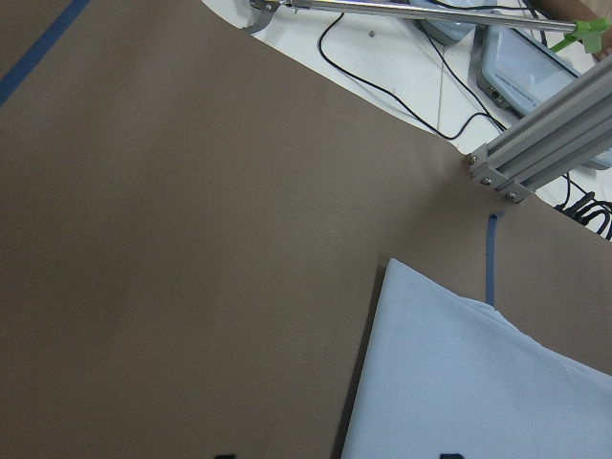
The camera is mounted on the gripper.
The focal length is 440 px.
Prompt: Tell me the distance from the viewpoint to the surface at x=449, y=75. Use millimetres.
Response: ~717 mm

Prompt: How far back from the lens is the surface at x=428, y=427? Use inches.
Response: ~12.3 in

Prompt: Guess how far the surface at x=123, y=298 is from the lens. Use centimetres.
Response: ~25.9 cm

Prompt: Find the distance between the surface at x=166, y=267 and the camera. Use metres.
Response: ~0.278 m

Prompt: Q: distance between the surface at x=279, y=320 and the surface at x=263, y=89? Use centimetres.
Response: ~19.7 cm

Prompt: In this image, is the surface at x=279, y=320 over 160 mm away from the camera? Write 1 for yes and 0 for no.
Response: 1

